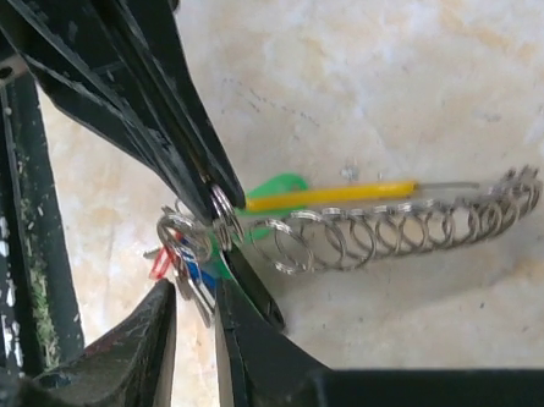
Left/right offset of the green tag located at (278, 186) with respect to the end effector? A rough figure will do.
4 cm right
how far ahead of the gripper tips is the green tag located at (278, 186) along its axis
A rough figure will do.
approx. 9 cm
